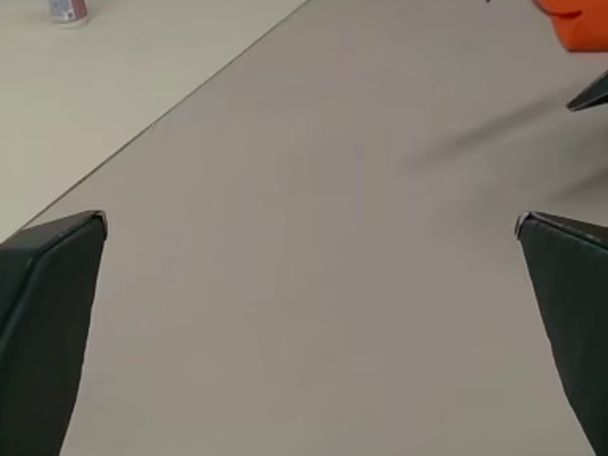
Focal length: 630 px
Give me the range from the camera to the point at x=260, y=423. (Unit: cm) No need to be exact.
Close to 23 centimetres.
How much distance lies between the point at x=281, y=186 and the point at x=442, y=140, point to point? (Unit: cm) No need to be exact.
Just about 10 centimetres.
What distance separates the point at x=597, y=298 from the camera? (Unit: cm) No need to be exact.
Estimated at 8 centimetres.
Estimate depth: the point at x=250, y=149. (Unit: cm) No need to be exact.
39 centimetres, roughly.
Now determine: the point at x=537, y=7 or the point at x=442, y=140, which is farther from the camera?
That would be the point at x=537, y=7.
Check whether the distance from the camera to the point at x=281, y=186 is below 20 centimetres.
no
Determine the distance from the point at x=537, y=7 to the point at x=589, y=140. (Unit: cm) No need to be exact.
Best guess: 22 centimetres.
